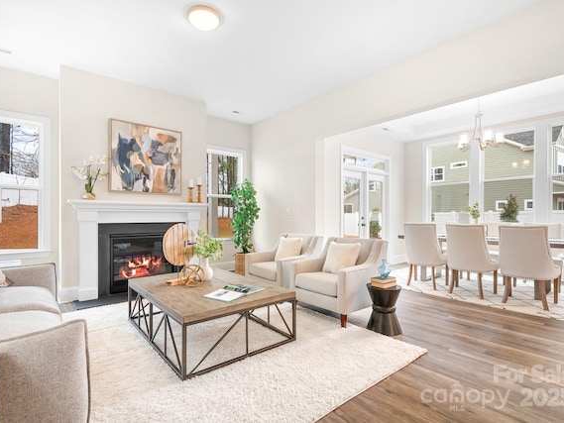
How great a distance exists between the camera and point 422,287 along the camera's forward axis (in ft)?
14.9

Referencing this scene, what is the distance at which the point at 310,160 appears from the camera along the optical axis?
502 centimetres

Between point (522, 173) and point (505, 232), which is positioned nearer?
point (505, 232)

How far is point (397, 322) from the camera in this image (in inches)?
112

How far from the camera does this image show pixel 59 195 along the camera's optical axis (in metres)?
3.91

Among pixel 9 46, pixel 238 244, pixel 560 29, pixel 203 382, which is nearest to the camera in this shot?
pixel 203 382

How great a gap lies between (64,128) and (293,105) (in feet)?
11.1

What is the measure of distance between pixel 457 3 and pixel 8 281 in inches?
179

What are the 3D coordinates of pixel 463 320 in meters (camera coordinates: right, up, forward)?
(1.88, -1.13, 3.16)

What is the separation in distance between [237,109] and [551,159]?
5.40 m

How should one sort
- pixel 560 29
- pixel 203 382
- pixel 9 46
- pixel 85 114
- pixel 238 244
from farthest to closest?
pixel 238 244 > pixel 85 114 > pixel 9 46 > pixel 560 29 > pixel 203 382

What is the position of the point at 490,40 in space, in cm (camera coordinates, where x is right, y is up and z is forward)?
(205, 169, 300)

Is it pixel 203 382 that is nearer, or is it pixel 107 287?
pixel 203 382

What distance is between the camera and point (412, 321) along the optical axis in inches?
124

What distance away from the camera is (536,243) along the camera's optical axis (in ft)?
11.4

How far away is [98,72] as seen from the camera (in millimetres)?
4002

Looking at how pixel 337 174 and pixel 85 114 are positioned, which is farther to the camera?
pixel 337 174

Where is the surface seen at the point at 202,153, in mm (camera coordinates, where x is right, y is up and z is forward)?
(-1330, 981, 5055)

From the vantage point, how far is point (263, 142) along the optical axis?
599 centimetres

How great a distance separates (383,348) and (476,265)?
2.36 m

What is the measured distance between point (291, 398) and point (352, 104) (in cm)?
376

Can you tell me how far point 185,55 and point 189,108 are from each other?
4.47 feet

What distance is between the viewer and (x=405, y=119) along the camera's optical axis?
6088 mm
